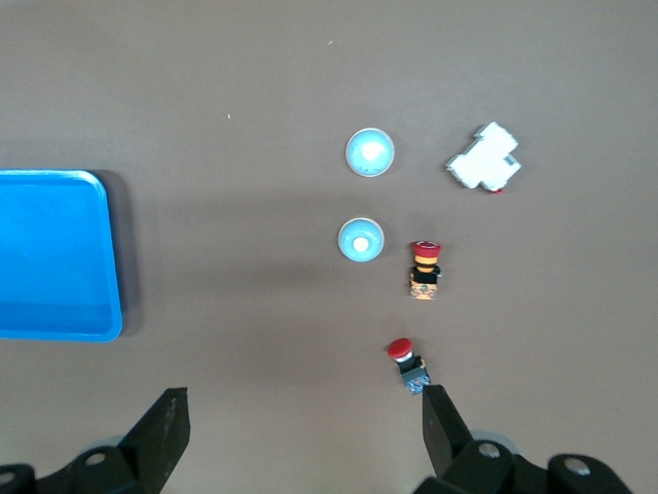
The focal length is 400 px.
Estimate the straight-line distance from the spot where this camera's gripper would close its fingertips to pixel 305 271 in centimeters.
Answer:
42.8

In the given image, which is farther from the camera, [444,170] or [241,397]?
[241,397]

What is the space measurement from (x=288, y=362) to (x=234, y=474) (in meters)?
0.25

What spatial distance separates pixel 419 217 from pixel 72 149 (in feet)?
1.69

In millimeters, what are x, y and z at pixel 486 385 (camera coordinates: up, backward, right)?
(-209, -605, 237)

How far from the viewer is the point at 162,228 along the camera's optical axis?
59.5 centimetres

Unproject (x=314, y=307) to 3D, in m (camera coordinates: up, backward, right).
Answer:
(-0.088, -0.602, -0.026)

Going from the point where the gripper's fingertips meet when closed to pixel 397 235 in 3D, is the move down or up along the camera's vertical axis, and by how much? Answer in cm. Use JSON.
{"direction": "up", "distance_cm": 7.9}

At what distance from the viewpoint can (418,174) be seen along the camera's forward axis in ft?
1.78

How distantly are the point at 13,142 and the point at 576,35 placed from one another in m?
0.79

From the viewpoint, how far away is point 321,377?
2.063ft

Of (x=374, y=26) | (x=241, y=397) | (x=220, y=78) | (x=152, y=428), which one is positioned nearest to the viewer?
(x=152, y=428)

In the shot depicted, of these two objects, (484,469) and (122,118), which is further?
(122,118)

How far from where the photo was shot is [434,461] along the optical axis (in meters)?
0.13

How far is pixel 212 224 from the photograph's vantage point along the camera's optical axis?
58.7 centimetres

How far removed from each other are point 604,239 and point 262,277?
482mm

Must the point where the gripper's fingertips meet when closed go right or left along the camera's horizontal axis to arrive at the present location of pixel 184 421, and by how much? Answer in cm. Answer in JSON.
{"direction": "left", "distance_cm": 4.4}

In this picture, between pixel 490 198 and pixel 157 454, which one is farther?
pixel 490 198

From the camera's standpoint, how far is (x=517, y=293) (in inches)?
22.30

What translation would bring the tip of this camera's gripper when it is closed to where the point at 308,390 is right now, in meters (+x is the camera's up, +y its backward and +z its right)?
(-0.168, -0.473, -0.026)

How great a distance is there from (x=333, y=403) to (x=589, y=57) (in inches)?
23.60

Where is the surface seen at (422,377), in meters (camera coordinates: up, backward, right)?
(-0.193, -0.597, 0.136)

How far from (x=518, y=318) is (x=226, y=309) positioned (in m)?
0.44

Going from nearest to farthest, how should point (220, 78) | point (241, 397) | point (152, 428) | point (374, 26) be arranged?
1. point (152, 428)
2. point (374, 26)
3. point (220, 78)
4. point (241, 397)

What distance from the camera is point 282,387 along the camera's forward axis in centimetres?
64.0

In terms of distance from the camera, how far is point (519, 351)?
586mm

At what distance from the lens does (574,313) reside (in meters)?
0.56
